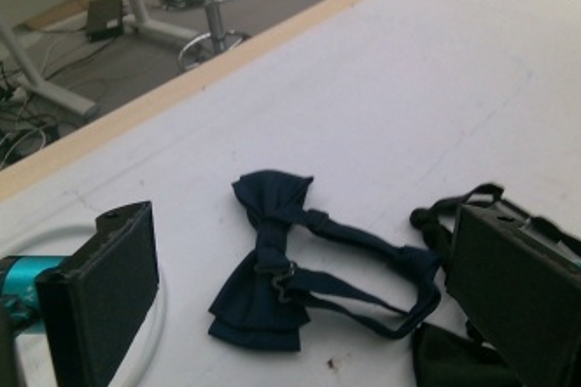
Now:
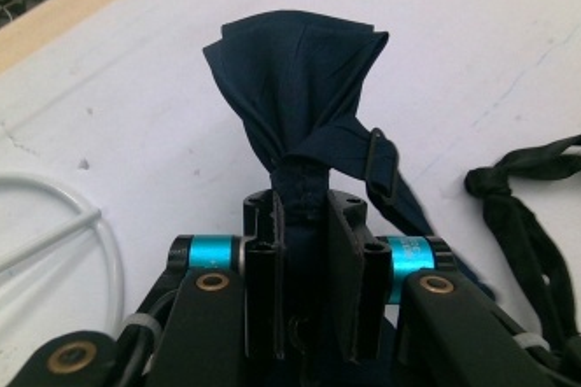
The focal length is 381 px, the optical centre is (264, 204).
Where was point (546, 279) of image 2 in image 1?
hidden
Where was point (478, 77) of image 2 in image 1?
[416, 155]
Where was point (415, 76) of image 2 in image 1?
[373, 155]
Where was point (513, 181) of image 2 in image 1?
[441, 216]
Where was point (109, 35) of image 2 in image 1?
[156, 134]
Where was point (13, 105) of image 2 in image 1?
[84, 180]
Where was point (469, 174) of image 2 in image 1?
[412, 213]
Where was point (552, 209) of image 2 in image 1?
hidden
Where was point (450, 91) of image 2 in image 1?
[397, 164]
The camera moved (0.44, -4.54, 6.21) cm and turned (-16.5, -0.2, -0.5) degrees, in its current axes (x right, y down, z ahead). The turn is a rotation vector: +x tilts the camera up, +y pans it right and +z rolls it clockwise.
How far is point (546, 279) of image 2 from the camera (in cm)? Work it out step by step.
Same point in image 1: hidden, so can't triangulate
Depth by eye ≈ 13.3 cm
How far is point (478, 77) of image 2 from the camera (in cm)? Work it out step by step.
Same point in image 1: (416, 155)
Lens distortion: small
Corrected for the turn = (416, 155) rotated by (16.5, 0.2, 0.5) degrees = (431, 37)
Disparity in x = 431 - 478 = -47 px
Pixels from centre = 431 - 264 = 167 px
Depth = (focal length * move right - pixels from centre * move ahead) / disparity = (381 * 0.44 - 167 * 6.21) / (-47) = (167.64 - 1037.07) / (-47) = -869.43 / (-47) = 18.5 cm
